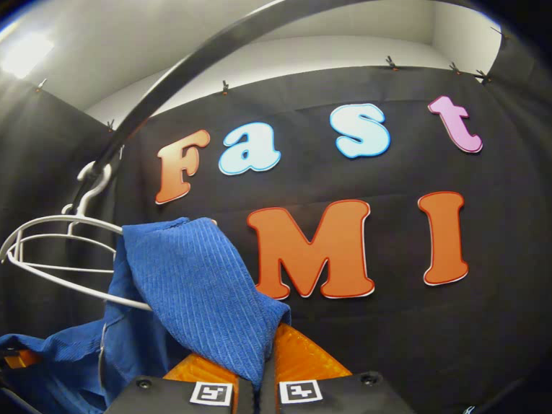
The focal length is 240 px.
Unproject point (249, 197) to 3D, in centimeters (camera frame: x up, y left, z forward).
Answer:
(3.7, 9.5, 82.1)

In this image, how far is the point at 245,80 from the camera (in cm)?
117.1

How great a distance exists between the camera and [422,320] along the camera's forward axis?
0.535 m

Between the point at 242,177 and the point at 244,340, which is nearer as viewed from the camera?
the point at 244,340

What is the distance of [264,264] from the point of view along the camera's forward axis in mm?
741

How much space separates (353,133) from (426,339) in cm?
83.7

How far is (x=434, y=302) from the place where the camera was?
1.767ft

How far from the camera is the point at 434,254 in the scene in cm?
57.5

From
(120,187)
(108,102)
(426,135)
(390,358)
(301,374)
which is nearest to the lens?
(301,374)

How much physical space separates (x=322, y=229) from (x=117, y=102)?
8.898ft

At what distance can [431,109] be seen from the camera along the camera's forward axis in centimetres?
69.6

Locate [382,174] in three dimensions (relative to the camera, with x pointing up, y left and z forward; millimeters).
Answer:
(120, -346, 690)

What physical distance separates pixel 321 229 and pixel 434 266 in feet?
1.296

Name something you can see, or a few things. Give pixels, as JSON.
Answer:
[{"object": "dark rail", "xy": [237, 33]}]

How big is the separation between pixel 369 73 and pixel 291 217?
0.842 m

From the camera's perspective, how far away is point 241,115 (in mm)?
971

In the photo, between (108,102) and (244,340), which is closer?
(244,340)

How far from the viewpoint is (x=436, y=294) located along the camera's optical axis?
1.783ft
